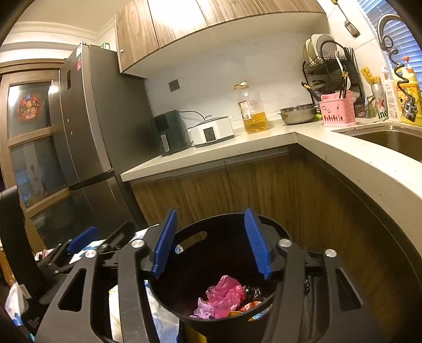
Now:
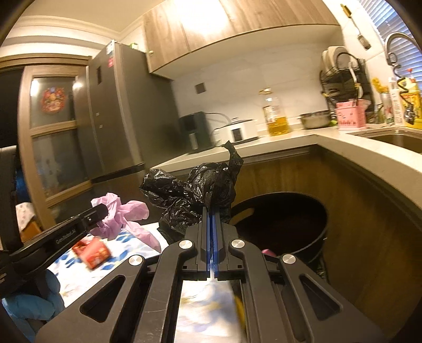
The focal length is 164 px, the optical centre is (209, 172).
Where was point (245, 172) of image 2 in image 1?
[218, 176]
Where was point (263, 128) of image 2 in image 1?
[240, 125]
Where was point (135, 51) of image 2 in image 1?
[106, 51]
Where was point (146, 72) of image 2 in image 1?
[117, 72]
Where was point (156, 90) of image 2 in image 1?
[127, 91]
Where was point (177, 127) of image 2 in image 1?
[150, 127]
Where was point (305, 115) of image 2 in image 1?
[286, 110]
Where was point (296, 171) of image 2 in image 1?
[274, 173]
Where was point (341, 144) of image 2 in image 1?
[325, 147]
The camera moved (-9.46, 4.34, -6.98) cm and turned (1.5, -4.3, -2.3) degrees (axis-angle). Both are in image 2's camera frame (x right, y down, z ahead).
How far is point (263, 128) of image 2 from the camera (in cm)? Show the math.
In image 1: (240, 125)
Lens distortion: small
Corrected for the turn = (240, 125) rotated by (-1.5, 4.3, 2.3) degrees = (254, 130)
Shift in x = 254 - 263 = -9 px, too small to triangulate
Depth ≈ 123.9 cm
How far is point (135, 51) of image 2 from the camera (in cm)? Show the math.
In image 1: (106, 51)
Lens distortion: too large to triangulate
Depth ≈ 92.6 cm
